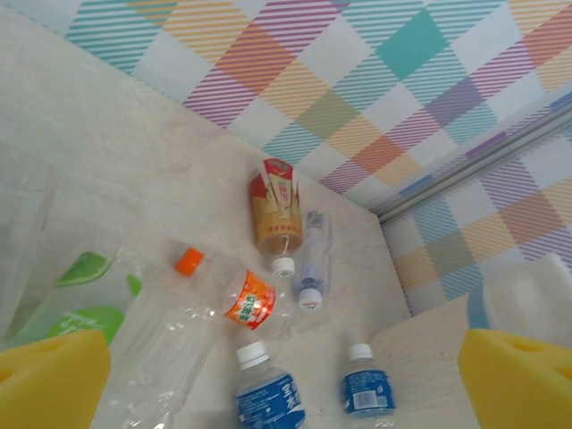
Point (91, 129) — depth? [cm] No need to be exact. 40 centimeters.
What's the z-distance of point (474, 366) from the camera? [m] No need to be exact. 0.09 meters.
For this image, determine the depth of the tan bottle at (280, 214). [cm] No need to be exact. 49 centimeters.
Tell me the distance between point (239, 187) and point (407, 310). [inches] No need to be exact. 19 inches.
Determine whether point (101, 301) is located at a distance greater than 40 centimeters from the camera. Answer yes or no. No.
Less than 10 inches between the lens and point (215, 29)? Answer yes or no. No.
